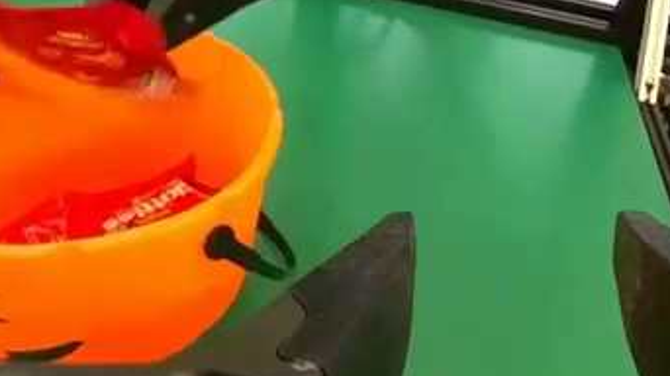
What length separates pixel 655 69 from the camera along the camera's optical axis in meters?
0.61

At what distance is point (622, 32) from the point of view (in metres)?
0.67

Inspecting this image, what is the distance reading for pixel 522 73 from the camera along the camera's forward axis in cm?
62.1

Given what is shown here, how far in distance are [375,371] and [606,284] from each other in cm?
40.8

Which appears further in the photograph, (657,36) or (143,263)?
(657,36)

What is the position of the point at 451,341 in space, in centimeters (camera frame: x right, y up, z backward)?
(7.3, -9.5, -39.7)

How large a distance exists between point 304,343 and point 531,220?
1.445 feet

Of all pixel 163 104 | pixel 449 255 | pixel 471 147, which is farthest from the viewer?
pixel 471 147

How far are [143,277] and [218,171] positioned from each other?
0.388 feet

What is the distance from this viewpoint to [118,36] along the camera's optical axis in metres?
0.24

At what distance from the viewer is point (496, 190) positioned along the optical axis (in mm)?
497

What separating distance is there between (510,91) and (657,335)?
21.38 inches

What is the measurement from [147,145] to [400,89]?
26.5 centimetres

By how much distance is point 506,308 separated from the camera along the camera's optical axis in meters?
0.42

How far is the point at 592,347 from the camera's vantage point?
1.312ft

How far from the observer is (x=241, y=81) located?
0.34 metres

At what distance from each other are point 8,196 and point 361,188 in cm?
22.4

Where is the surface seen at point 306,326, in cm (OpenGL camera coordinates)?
(-0.3, -1.4, -6.9)

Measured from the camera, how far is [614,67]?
0.65m

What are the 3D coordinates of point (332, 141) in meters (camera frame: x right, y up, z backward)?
(-0.001, 0.038, -0.519)

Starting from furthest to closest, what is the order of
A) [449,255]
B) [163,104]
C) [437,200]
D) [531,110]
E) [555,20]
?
1. [555,20]
2. [531,110]
3. [437,200]
4. [449,255]
5. [163,104]
